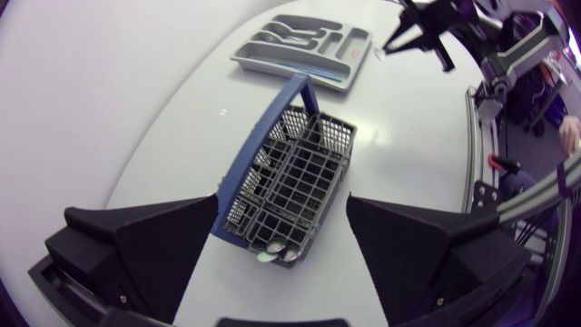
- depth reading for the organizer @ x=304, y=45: 560 millimetres.
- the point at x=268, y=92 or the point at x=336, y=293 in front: The point at x=336, y=293.
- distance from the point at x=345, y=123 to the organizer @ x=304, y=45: 380 millimetres.
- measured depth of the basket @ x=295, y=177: 282 millimetres.
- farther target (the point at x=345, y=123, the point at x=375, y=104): The point at x=375, y=104.
